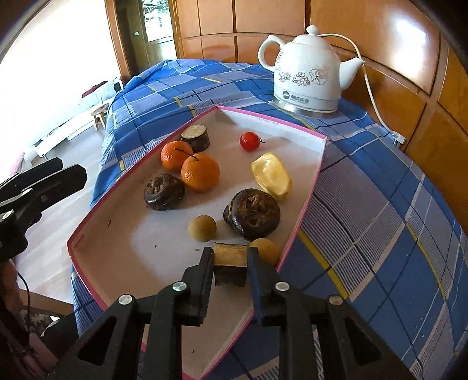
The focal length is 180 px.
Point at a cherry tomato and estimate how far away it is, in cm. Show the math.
Location: (249, 141)
Endpoints: (242, 149), (256, 133)
Apparent size = √((256 - 242)² + (149 - 133)²) = 21 px
Physical size ≈ 2.7 cm
Distance from the camera = focal length · physical size / apparent size = 180 · 2.7 / 21 = 23.1 cm
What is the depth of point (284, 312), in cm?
6.2
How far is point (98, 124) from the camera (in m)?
1.497
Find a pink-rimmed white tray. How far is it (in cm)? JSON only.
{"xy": [304, 187], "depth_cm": 19.4}
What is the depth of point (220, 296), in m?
0.135
